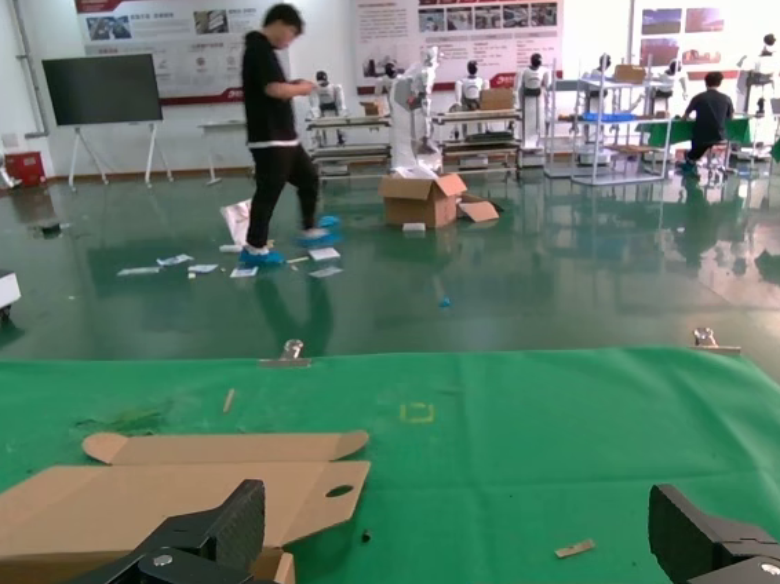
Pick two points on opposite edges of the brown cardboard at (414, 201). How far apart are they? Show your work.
Real size: about 59.6 cm
Edges: (385, 201), (456, 201)
Apparent size = 456 - 385 = 71 px
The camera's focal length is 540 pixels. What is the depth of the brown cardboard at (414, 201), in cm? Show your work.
Depth = focal length * real size / apparent size = 540 * 59.6 / 71 = 453.3 cm
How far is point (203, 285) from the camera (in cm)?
349.8
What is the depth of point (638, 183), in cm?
628.8
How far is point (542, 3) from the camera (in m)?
6.651
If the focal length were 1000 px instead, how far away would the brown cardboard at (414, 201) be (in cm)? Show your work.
Depth = focal length * real size / apparent size = 1000 * 59.6 / 71 = 839.4 cm
